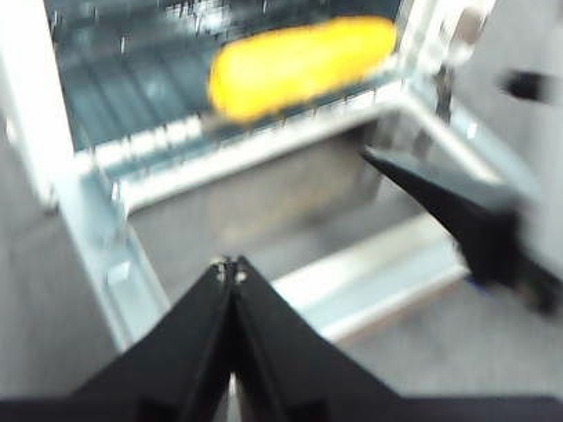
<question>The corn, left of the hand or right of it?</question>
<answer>Right</answer>
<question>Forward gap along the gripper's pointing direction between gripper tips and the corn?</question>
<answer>11 inches</answer>
